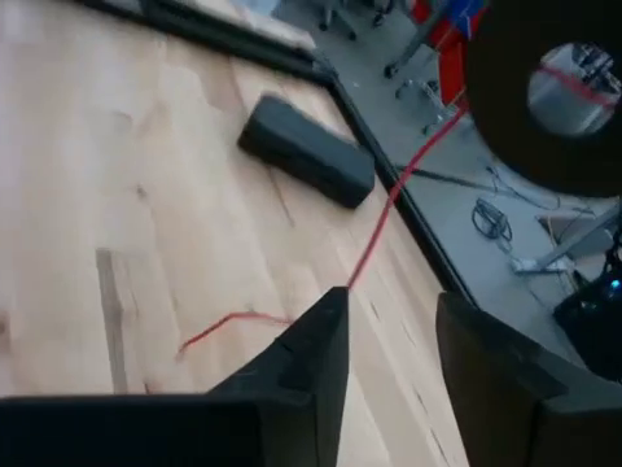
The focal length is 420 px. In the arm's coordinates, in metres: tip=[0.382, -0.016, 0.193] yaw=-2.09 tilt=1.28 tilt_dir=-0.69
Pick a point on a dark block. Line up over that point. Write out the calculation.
Dark block: pixel (309, 153)
Where the gripper would land: below the image
Error right in the image: about 0.015 m
Error up in the image: about 0.332 m
Image right, in the arm's axes = (cos(yaw), sin(yaw)) = (cos(-2.09), sin(-2.09)) = (-0.496, -0.868)
Image up, in the arm's axes = (-sin(yaw), cos(yaw)) = (0.868, -0.496)
Move = error right * image right + error up * image up = 0.015 * (-0.496, -0.868) + 0.332 * (0.868, -0.496) = (0.281, -0.178) m
Goal = tip + move = (0.382, -0.016) + (0.281, -0.178) = (0.663, -0.194) m
Distance to move = sqrt(0.281^2 + (-0.178)^2) = 0.333 m
Lined up before moving (within 0.02 m)? 0.333 >= 0.02, so no
